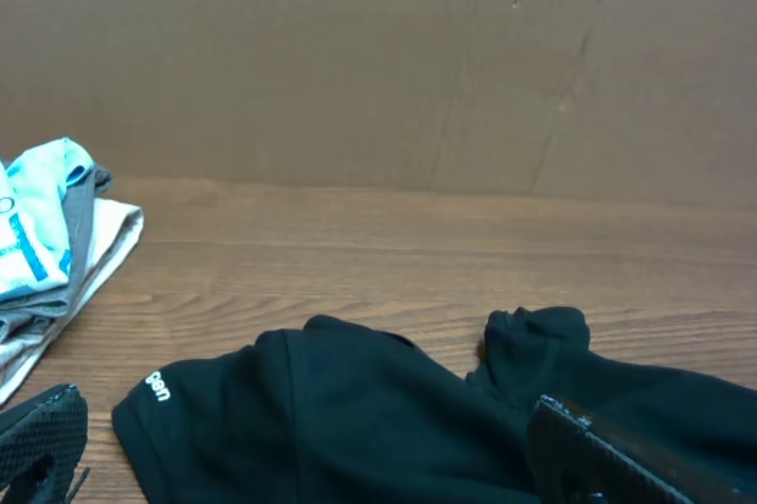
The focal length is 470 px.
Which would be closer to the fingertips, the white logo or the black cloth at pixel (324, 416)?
black cloth

